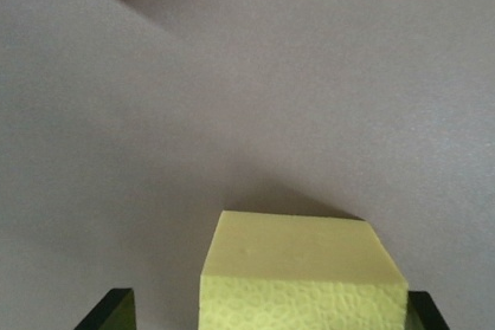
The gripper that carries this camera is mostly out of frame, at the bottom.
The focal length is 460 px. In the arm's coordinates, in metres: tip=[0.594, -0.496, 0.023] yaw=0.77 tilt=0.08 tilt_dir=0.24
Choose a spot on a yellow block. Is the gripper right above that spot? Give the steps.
Yellow block: pixel (301, 322)
Where the gripper would land: (269, 316)
Error right in the picture ≈ 0.010 m
Error up in the picture ≈ 0.017 m
Picture right, in the arm's axes = (cos(yaw), sin(yaw)) = (cos(0.77), sin(0.77)) = (0.718, 0.696)
Picture up, in the arm's axes = (-sin(yaw), cos(yaw)) = (-0.696, 0.718)
Move = error right × picture right + error up × picture up = 0.010 × (0.718, 0.696) + 0.017 × (-0.696, 0.718) = (-0.005, 0.019) m
New position = tip + move = (0.594, -0.496) + (-0.005, 0.019) = (0.589, -0.477) m
Distance to move = √((-0.005)² + 0.019²) = 0.01965 m
Lined up (within 0.02 m)? 0.01965 < 0.02, so yes
